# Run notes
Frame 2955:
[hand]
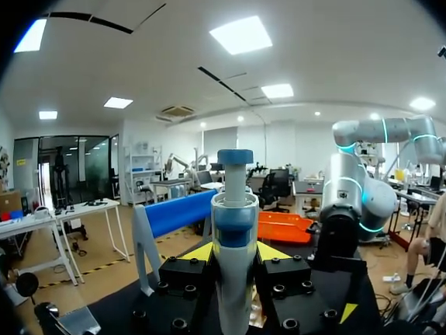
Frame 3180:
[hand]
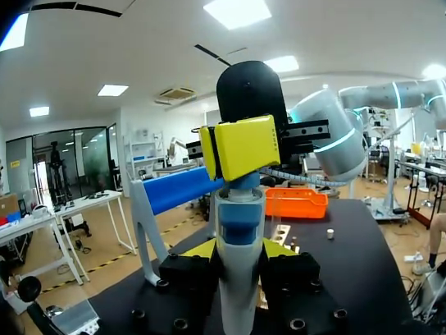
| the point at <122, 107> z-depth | 4.2 metres. |
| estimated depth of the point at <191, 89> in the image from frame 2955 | 3.0 metres. |
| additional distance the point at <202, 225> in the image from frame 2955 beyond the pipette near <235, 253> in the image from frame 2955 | 2.5 metres. |
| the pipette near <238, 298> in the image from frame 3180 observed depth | 0.1 metres. |
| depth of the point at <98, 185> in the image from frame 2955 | 4.4 metres. |
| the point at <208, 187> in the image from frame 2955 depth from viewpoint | 2.5 metres. |
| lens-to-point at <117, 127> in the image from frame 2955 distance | 4.4 metres. |
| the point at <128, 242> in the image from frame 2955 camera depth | 2.0 metres. |
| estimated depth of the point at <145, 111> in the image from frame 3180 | 4.8 metres. |
